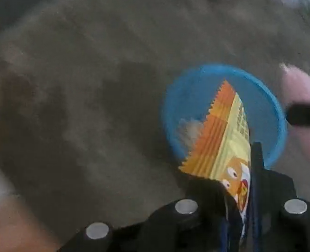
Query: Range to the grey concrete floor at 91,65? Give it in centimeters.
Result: 87.8 centimeters
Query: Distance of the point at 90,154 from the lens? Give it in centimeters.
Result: 77.2 centimeters
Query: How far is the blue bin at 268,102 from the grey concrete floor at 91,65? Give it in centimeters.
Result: 55.0 centimeters
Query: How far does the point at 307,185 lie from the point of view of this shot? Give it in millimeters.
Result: 727 millimeters
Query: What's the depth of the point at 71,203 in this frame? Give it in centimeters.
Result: 71.3 centimeters
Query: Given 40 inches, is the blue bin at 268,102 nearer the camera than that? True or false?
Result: true
